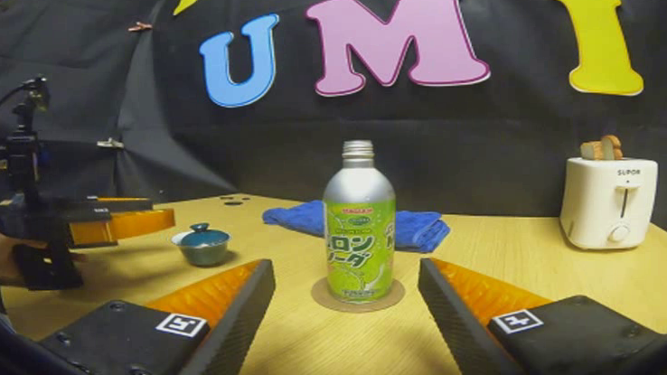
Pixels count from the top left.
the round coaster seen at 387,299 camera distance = 29 cm
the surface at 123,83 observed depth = 83 cm
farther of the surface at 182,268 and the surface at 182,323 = the surface at 182,268
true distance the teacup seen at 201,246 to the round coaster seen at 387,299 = 24 cm
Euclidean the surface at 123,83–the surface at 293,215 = 93 cm
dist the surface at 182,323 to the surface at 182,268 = 34 cm
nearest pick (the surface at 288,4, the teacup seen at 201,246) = the teacup seen at 201,246
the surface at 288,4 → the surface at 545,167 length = 74 cm
